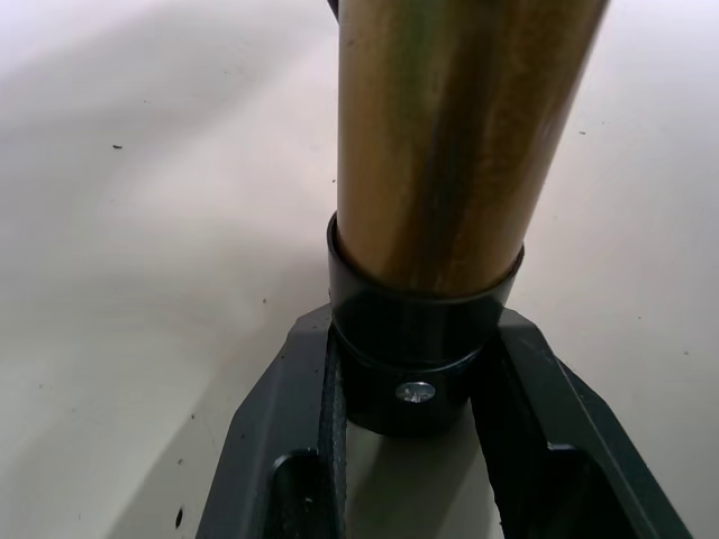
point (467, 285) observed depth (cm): 6.0
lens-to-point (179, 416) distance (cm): 9.3
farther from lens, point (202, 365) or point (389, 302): point (202, 365)
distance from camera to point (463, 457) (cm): 8.9
